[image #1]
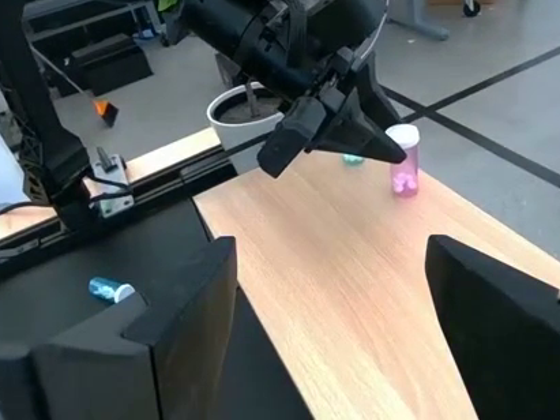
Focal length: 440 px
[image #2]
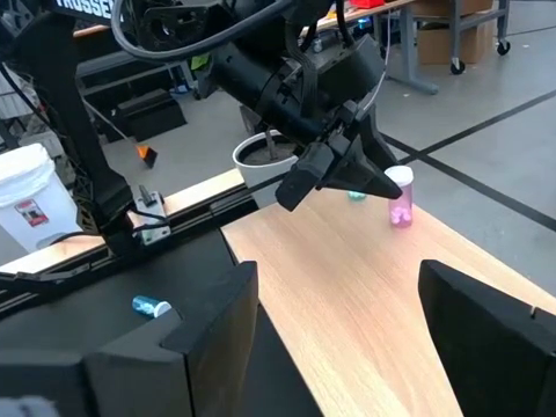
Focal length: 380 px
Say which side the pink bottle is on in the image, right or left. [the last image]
Right
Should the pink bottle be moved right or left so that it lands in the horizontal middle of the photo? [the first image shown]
Left
